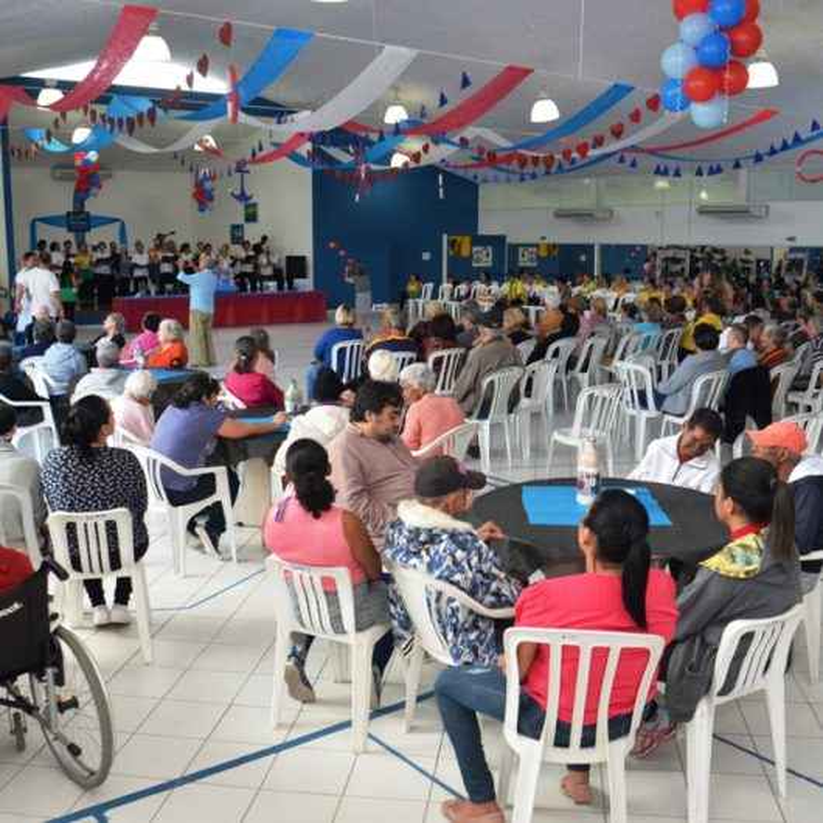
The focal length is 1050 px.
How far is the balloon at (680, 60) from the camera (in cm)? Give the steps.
Opposite edges: (679, 41), (679, 79)
Real size ≈ 20.7 cm
Size in the image = 79 - 41 = 38 px
Depth = focal length · real size / size in the image = 1050 · 20.7 / 38 = 572.0 cm
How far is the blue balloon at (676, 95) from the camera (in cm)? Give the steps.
Opposite edges: (674, 78), (674, 113)
Real size ≈ 20.0 cm
Size in the image = 113 - 78 = 35 px
Depth = focal length · real size / size in the image = 1050 · 20.0 / 35 = 600.0 cm
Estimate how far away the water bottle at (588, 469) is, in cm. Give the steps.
Opposite edges: (588, 438), (588, 507)
Real size ≈ 25.4 cm
Size in the image = 507 - 438 = 69 px
Depth = focal length · real size / size in the image = 1050 · 25.4 / 69 = 386.5 cm
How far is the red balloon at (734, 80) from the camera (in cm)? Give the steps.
Opposite edges: (734, 60), (733, 96)
Real size ≈ 19.0 cm
Size in the image = √((734 - 733)² + (96 - 60)²) = 36 px
Depth = focal length · real size / size in the image = 1050 · 19.0 / 36 = 554.2 cm
